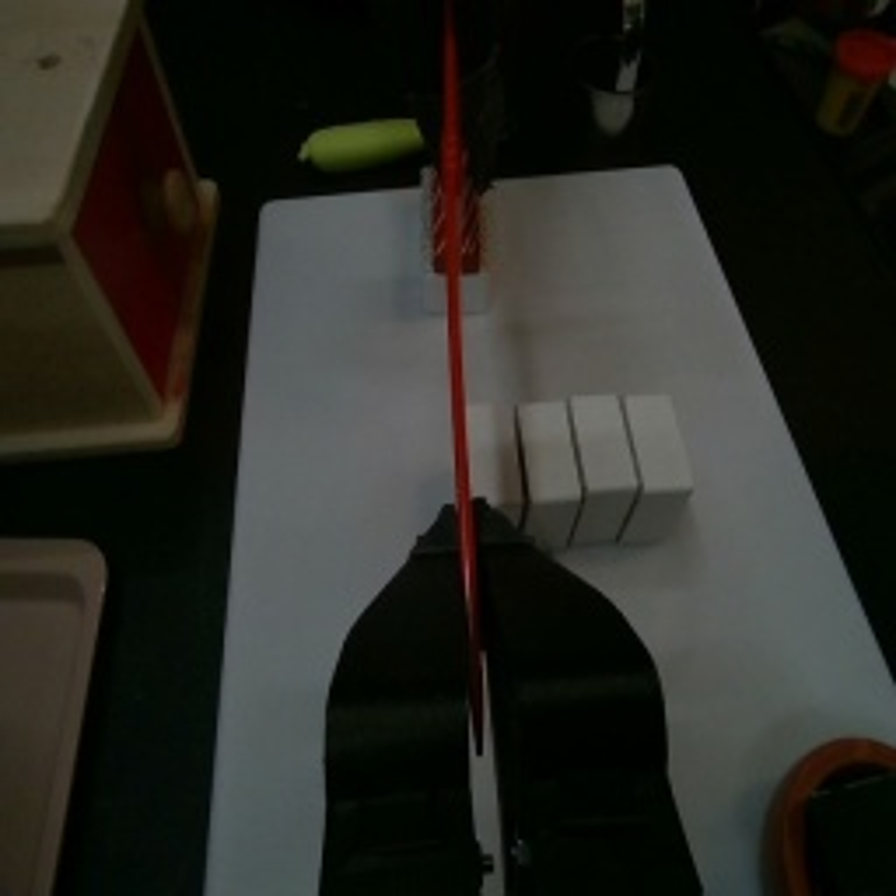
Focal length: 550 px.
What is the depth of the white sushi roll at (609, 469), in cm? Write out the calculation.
Real size ≈ 2.1 cm
Opposite edges: (584, 470), (636, 469)
Size in the image = sqrt((636 - 584)^2 + (470 - 469)^2) = 52 px
Distance from the camera = focal length * real size / size in the image = 550 * 2.1 / 52 = 22.2 cm
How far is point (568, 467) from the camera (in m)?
0.217
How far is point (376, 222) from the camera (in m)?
0.331
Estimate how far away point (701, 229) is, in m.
0.333
